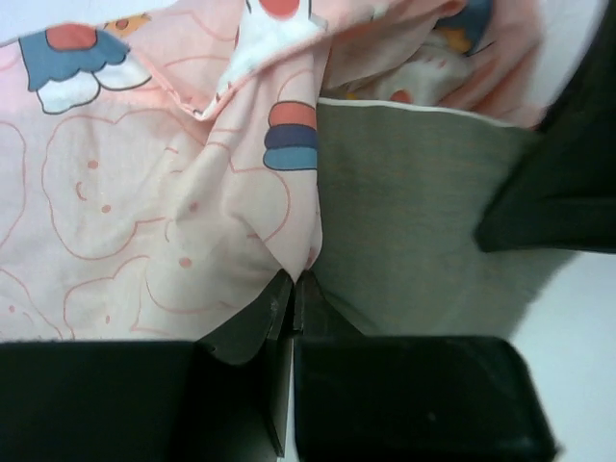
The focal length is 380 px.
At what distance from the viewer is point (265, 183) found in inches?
5.79

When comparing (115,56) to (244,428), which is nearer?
(244,428)

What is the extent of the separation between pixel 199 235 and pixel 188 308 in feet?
0.105

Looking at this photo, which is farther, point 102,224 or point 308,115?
point 102,224

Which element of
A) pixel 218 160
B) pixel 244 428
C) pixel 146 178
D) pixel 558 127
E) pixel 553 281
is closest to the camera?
pixel 244 428

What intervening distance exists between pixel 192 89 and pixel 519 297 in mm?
183

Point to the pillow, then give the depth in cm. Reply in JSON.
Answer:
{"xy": [414, 221], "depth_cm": 16.3}

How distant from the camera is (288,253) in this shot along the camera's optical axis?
0.140 metres

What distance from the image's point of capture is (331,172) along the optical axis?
0.554ft

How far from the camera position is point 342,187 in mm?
168

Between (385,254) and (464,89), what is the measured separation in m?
0.104

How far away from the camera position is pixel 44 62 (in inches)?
8.04

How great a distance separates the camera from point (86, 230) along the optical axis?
0.647ft

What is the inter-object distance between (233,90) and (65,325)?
0.486 feet

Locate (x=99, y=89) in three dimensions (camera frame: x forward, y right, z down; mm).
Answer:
(197, -95, -73)

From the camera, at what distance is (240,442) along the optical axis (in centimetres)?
6.0

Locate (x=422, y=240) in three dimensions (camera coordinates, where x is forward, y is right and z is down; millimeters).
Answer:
(165, 59, 4)

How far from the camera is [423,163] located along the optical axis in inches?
6.25

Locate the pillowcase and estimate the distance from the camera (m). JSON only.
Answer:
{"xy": [144, 213], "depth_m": 0.187}
